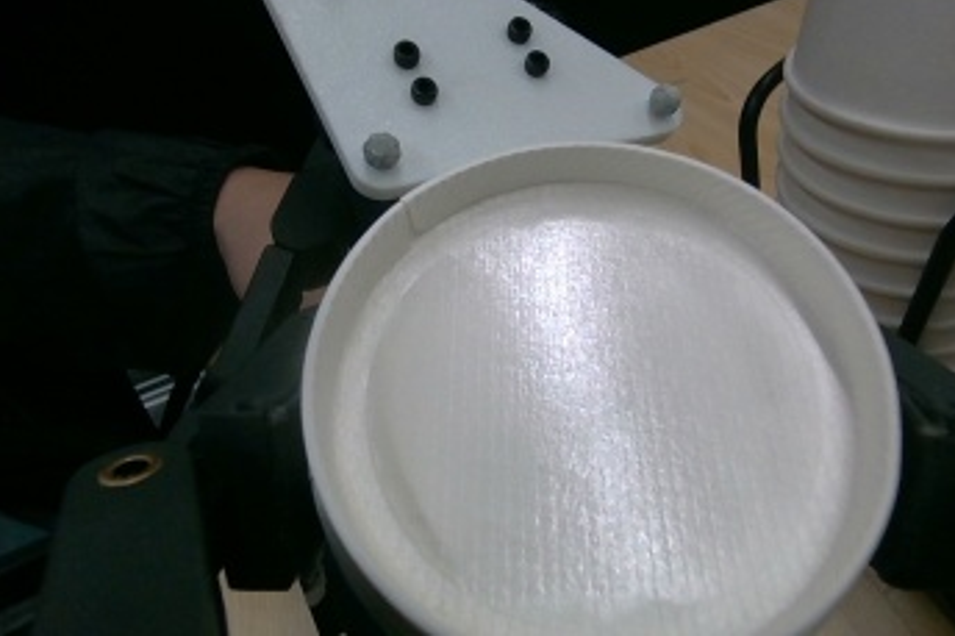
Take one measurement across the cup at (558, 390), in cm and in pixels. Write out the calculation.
Physical span ≈ 7.1 cm
Edge pixels: (303, 390), (895, 390)
Span in the image = 895 - 303 = 592 px
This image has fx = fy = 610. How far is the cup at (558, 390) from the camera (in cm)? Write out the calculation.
Depth = focal length × physical span / span in the image = 610 × 7.1 / 592 = 7.3 cm
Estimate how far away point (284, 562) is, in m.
0.074
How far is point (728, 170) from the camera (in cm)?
38.9
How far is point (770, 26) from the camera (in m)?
0.519
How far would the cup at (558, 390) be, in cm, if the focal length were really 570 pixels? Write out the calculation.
Depth = focal length × physical span / span in the image = 570 × 7.1 / 592 = 6.8 cm
